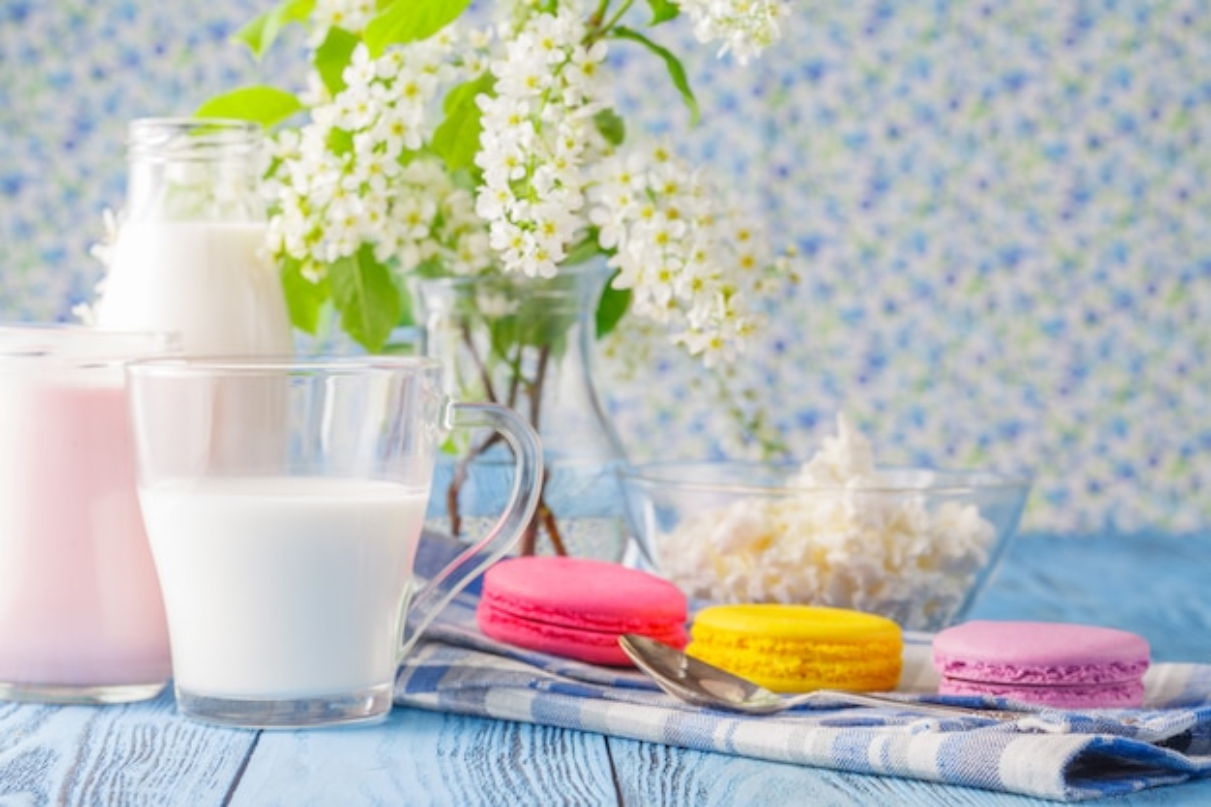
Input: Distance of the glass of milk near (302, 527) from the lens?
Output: Its depth is about 0.688 meters.
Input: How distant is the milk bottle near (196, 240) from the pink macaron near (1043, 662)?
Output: Close to 0.290 meters.
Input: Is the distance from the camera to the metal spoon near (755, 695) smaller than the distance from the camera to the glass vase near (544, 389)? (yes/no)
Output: Yes.
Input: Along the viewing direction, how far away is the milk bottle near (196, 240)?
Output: I'd estimate 0.785 meters.
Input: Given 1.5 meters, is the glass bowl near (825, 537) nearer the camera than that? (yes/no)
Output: Yes.
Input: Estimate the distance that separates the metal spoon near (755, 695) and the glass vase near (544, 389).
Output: That's roughly 0.201 meters.
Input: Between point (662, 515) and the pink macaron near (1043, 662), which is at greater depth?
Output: I'd go with point (662, 515).
